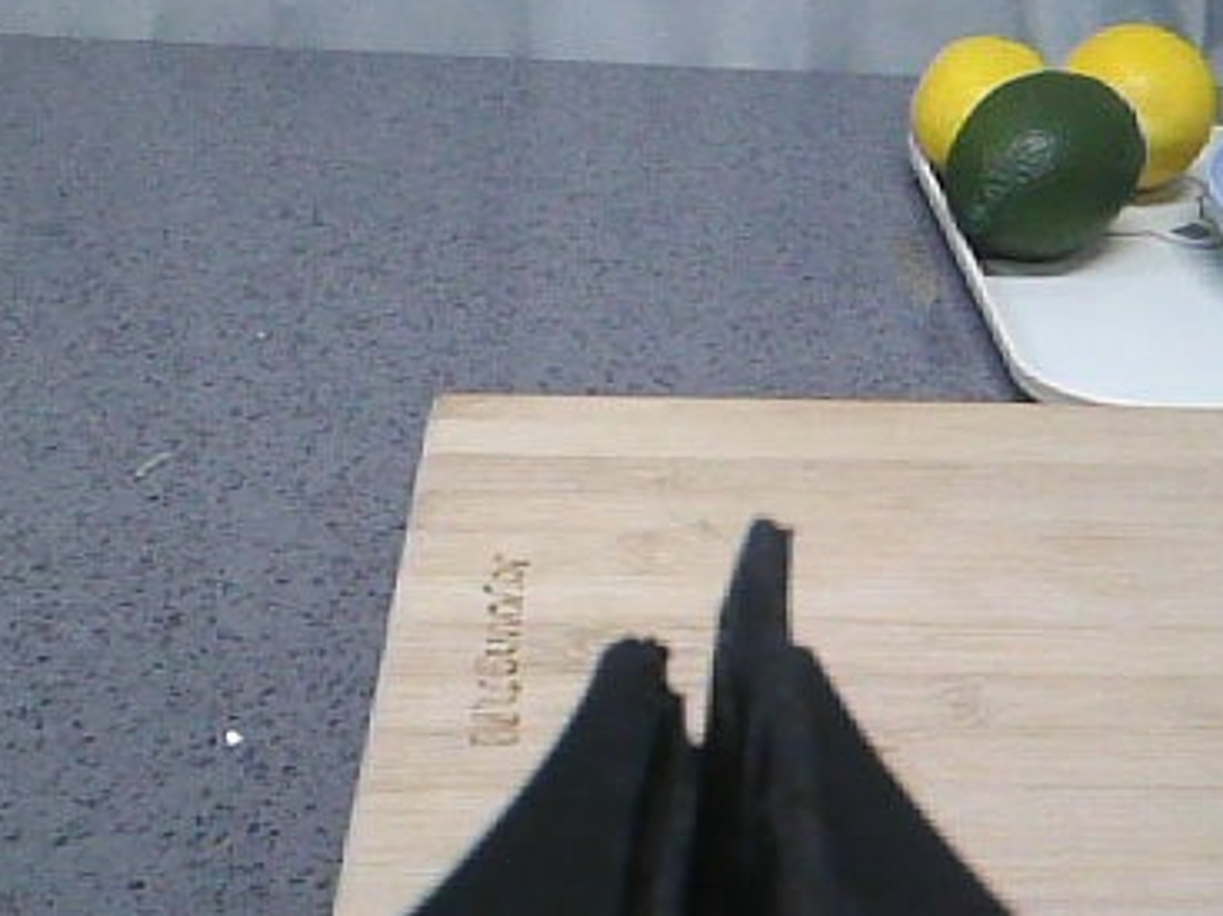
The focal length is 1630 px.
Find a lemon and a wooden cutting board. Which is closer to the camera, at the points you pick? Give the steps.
Lemon: at (971, 64), depth ≈ 67.0 cm
Wooden cutting board: at (1148, 647), depth ≈ 38.5 cm
Depths: 38.5 < 67.0
Answer: wooden cutting board
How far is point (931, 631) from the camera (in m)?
0.386
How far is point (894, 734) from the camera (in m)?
0.353
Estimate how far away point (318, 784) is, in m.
0.353
